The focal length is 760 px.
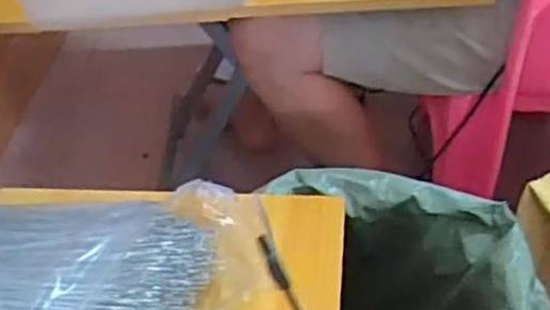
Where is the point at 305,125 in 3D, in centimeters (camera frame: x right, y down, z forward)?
(3.9, -3.8, 101.5)

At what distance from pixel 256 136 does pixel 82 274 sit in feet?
2.680

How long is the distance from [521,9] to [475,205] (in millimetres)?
258

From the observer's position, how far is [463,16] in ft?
2.942

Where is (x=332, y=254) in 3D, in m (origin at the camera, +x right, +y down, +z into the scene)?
(0.047, 0.082, 0.624)

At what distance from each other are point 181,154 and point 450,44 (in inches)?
25.99

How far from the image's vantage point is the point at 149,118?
5.509 feet

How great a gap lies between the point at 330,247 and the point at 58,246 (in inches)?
8.55

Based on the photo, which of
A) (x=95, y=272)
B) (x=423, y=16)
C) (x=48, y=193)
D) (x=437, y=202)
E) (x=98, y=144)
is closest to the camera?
(x=95, y=272)

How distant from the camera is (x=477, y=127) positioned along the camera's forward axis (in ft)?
3.464

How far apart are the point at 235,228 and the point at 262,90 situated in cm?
43.0

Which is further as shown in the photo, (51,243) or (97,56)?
(97,56)

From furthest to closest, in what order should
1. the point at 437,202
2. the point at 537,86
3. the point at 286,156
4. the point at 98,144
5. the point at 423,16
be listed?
the point at 98,144 > the point at 286,156 > the point at 537,86 > the point at 423,16 > the point at 437,202

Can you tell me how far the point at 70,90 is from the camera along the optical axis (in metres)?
1.561

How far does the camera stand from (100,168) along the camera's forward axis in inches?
64.92

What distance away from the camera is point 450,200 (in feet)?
2.636

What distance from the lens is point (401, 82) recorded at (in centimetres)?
101.2

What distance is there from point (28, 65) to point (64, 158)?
21.6 centimetres

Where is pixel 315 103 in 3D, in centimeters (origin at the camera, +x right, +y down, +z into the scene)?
(5.2, -6.6, 100.1)

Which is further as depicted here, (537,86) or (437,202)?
(537,86)

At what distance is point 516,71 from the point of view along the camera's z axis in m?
0.973

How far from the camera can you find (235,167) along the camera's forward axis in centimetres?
147.0

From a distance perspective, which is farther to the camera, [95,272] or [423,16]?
[423,16]
